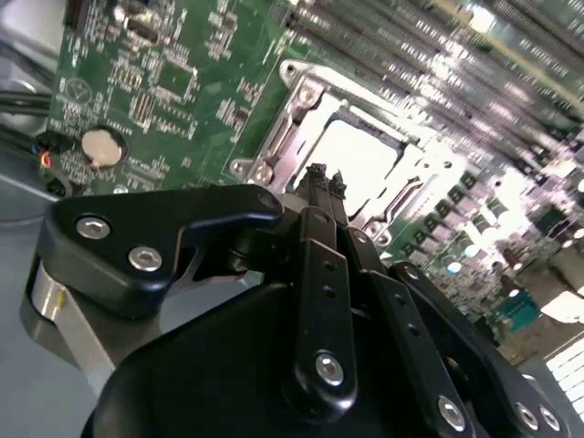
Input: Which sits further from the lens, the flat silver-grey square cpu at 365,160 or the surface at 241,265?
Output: The flat silver-grey square cpu at 365,160, I'd say.
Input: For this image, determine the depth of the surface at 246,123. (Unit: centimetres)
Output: Maybe 18.0cm.
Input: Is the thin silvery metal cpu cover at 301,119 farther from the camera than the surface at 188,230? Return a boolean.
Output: True
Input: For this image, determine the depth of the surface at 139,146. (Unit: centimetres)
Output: 18.8cm from the camera.
